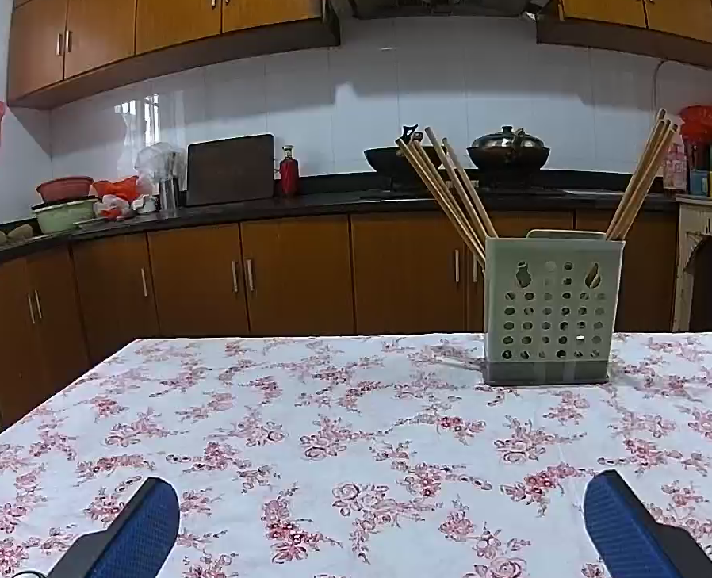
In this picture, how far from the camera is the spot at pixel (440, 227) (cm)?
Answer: Approximately 160.7 cm.
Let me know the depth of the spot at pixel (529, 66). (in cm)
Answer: The spot at pixel (529, 66) sits about 197.4 cm away.
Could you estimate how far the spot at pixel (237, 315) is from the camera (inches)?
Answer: Looks like 68.7 in.
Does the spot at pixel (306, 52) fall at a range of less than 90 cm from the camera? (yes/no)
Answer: no
